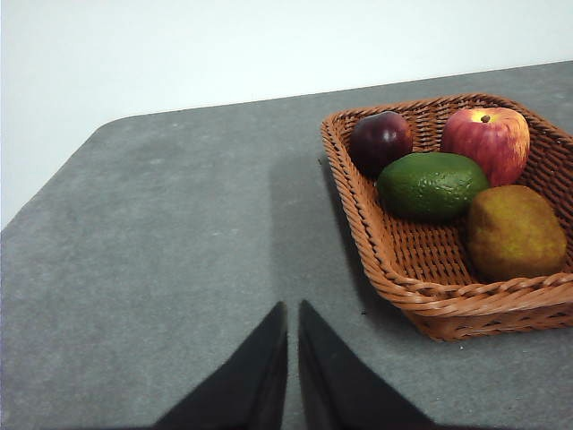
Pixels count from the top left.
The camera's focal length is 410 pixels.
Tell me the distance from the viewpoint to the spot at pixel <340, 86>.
70.2 cm
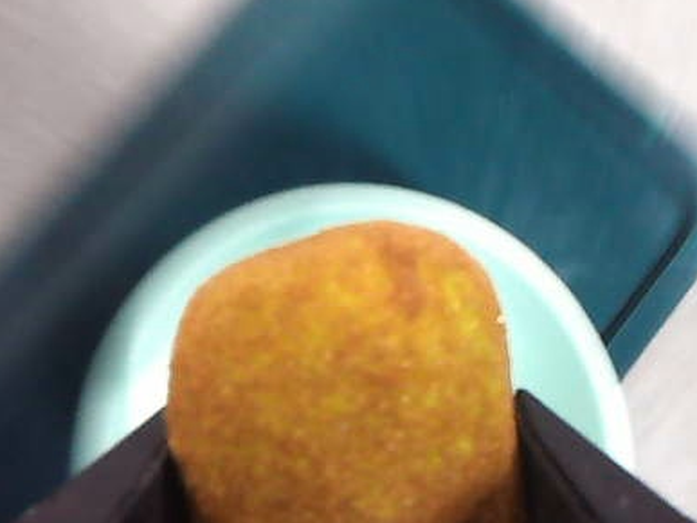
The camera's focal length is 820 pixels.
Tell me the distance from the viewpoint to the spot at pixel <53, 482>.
23.2 cm
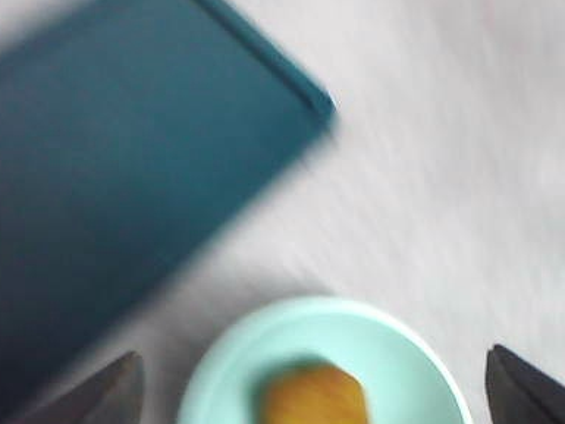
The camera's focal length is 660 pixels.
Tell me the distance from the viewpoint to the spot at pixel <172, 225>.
35.5 cm
